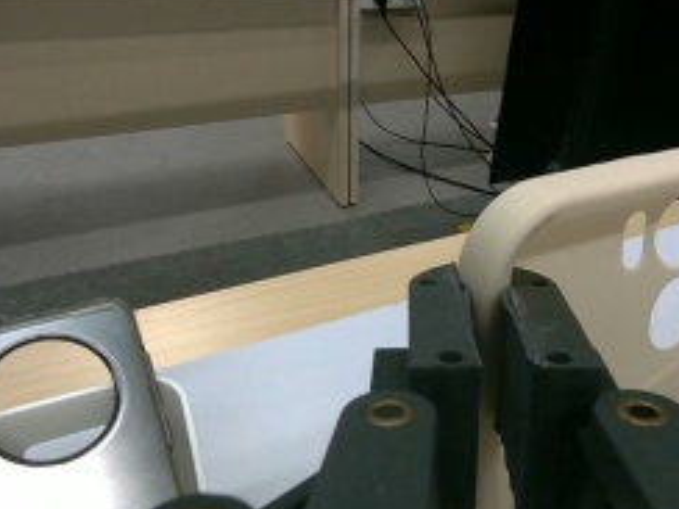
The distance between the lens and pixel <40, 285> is 5.5ft.
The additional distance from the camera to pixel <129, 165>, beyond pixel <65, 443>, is 6.5ft.
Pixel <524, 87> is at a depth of 5.0ft.
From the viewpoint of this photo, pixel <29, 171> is 7.3ft away.
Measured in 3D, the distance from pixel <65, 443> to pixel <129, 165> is 6.9ft.
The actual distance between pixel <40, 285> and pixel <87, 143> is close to 3.0ft.
